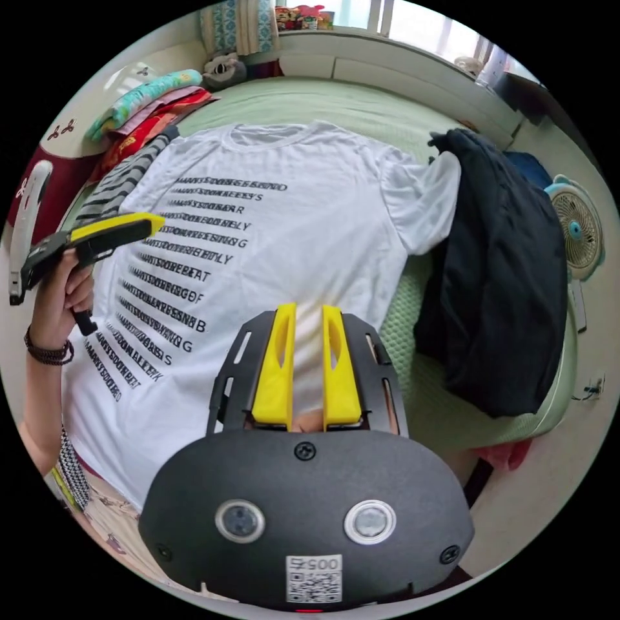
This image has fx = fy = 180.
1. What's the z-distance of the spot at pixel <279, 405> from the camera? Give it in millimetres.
about 62 millimetres
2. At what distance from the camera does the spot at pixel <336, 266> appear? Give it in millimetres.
about 182 millimetres
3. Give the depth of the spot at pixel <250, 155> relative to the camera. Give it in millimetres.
about 227 millimetres
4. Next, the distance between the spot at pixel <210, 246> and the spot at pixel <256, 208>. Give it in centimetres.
about 7.4 centimetres
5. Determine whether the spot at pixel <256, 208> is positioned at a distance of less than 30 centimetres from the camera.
yes
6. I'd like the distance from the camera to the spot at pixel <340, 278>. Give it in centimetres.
about 17.9 centimetres
